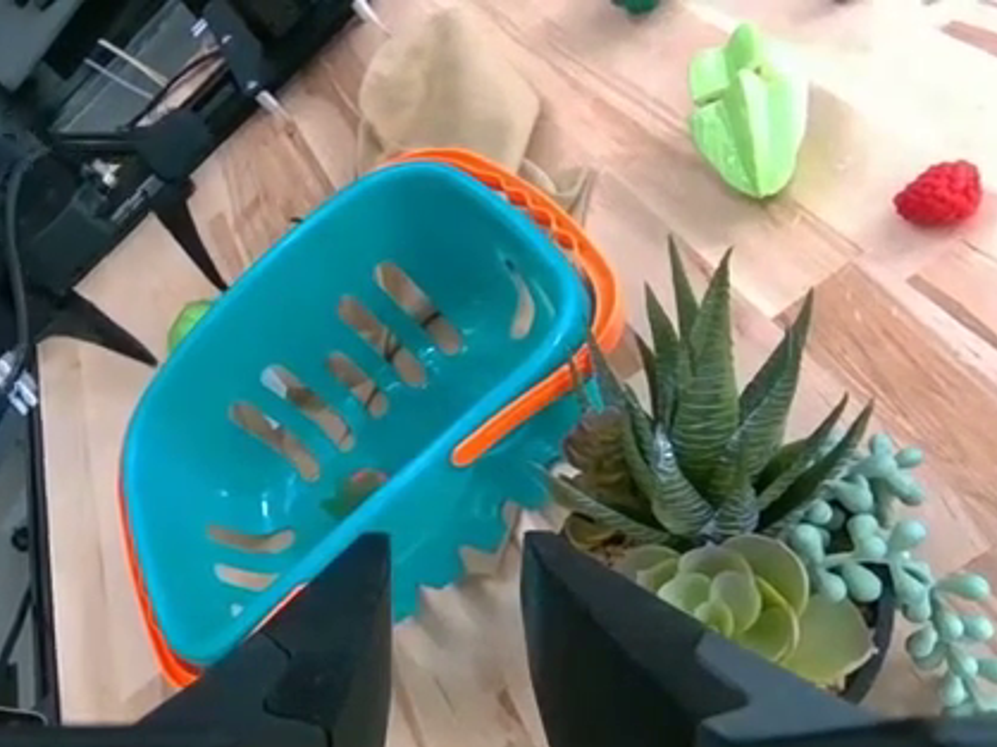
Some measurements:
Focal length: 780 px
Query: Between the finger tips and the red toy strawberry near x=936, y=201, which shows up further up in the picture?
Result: the red toy strawberry near x=936, y=201
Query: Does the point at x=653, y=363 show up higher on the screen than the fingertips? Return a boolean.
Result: true
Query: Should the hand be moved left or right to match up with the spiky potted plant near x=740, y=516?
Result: right
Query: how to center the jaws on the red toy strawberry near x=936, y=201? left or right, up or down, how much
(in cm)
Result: right by 19.5cm and up by 3.5cm
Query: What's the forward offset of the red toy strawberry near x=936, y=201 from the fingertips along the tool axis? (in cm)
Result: approximately 20.7cm
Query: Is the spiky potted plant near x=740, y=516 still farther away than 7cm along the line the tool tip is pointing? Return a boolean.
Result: true
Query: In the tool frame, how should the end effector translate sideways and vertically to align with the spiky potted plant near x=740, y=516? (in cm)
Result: right by 8.6cm and down by 4.1cm
